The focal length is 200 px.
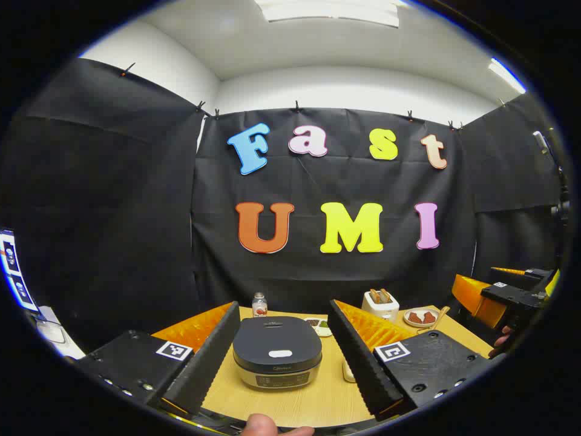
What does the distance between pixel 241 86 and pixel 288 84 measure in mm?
488

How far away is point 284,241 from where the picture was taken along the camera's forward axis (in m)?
1.004

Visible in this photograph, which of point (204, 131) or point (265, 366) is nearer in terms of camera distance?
point (265, 366)

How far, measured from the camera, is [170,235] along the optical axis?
849mm

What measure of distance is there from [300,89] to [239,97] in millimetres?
580

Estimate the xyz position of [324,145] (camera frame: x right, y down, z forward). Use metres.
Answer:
(0.193, -0.474, 1.030)

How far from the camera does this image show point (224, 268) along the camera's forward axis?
3.242 ft

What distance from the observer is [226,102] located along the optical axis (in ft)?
4.821

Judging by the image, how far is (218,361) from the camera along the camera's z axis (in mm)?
80

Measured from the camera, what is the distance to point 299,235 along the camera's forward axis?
1.005 metres

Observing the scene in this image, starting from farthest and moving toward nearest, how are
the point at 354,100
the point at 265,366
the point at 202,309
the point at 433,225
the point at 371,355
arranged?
the point at 354,100
the point at 202,309
the point at 433,225
the point at 265,366
the point at 371,355

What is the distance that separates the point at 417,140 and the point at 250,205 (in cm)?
109.2

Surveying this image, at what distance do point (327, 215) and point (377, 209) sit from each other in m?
0.279

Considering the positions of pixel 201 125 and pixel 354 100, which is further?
pixel 354 100

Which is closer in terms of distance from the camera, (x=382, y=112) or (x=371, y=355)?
(x=371, y=355)

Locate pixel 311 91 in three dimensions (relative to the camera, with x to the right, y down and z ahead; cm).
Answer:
(18.8, -127.7, 135.3)

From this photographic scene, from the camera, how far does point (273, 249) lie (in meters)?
1.002

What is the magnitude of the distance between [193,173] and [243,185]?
1.077ft

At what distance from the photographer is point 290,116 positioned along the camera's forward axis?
3.463 feet

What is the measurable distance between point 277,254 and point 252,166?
56.7 cm

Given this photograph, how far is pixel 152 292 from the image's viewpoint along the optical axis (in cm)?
69.1

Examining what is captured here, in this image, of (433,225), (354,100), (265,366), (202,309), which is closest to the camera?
(265,366)

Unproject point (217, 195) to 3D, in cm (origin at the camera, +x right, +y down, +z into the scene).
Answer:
(-40.8, -14.2, 102.1)
